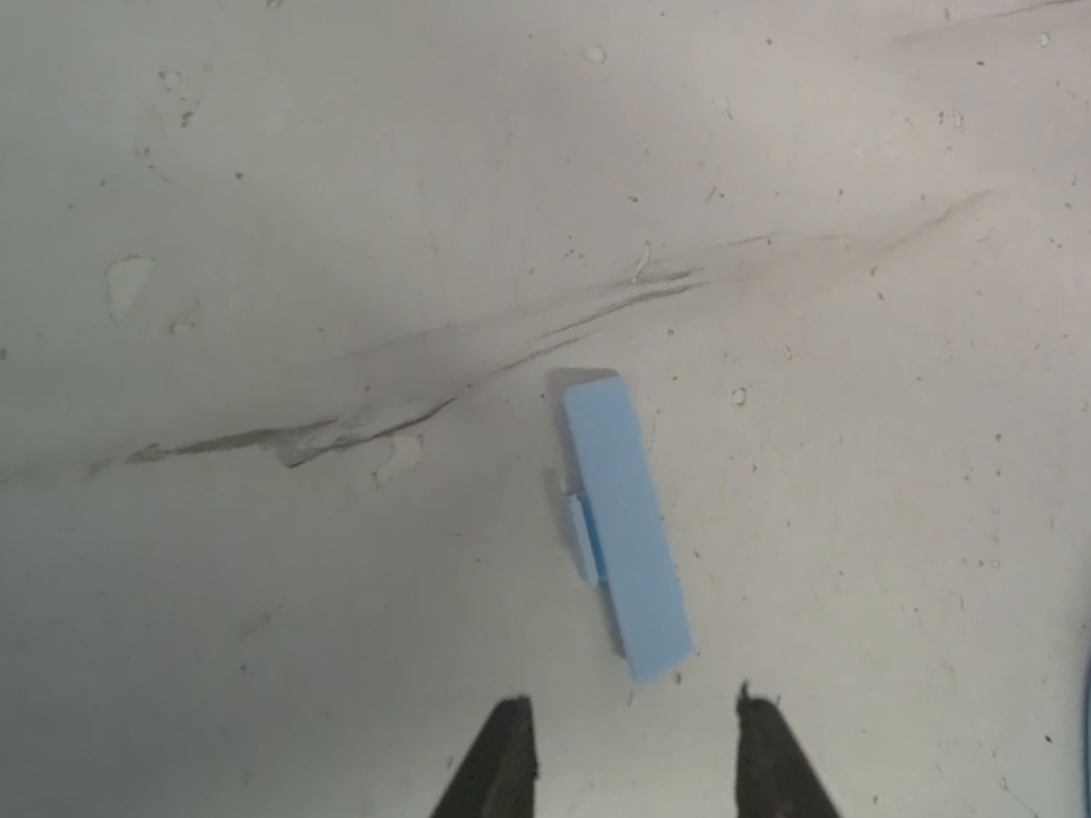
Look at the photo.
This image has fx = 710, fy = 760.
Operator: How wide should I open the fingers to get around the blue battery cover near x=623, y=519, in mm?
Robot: about 18 millimeters
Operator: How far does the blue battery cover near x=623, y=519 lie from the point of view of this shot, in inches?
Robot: about 5.9 inches
